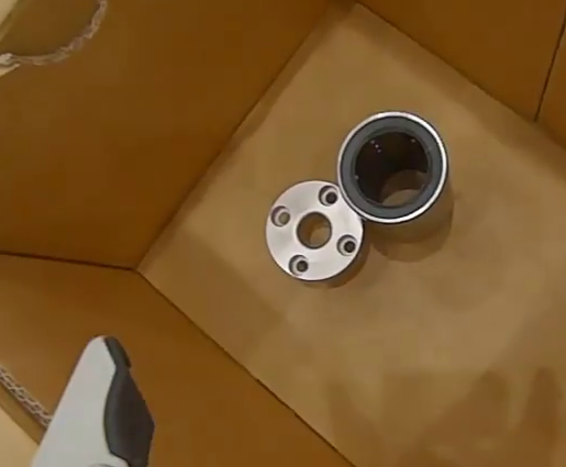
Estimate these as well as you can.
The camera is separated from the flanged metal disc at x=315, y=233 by 31.3cm.
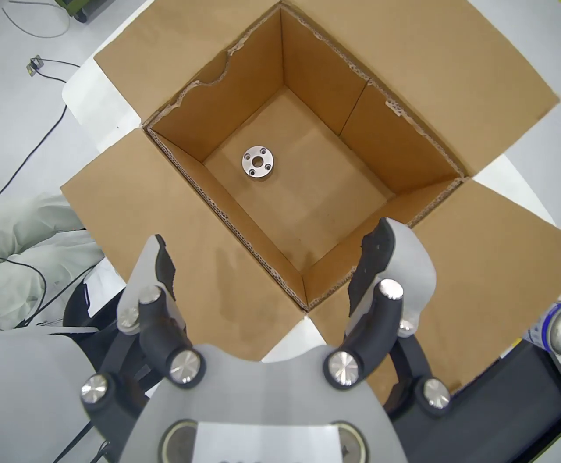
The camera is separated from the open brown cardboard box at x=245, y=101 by 34.6cm.
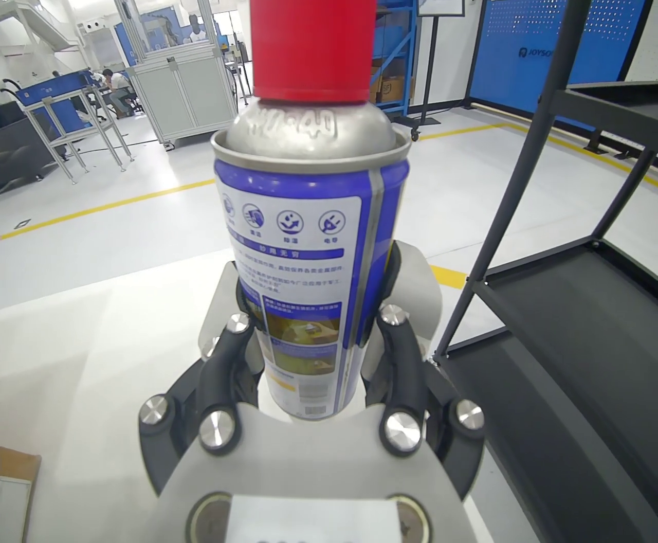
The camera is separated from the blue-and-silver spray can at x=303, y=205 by 6.2cm.
